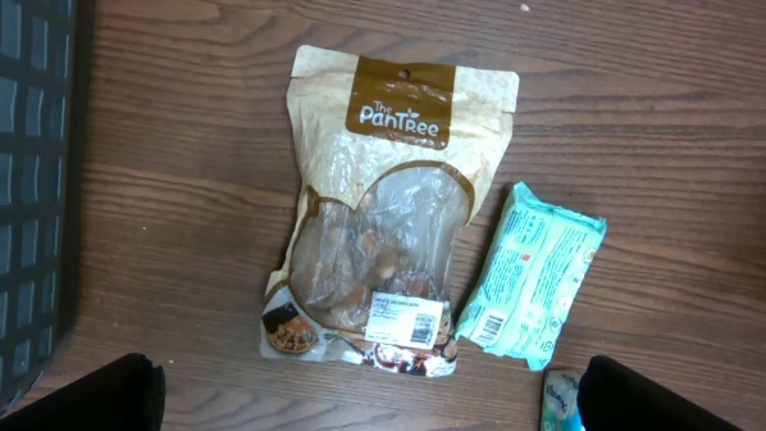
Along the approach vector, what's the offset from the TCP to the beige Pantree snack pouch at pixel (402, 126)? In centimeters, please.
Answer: 21.2 cm.
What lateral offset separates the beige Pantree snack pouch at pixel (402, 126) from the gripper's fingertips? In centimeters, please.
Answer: 3.0 cm to the right.
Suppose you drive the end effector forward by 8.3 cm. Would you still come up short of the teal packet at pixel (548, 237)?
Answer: Yes.
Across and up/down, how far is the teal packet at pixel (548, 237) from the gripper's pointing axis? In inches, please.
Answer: 5.3 in to the right, 2.4 in down.
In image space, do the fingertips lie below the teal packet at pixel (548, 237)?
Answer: Yes.
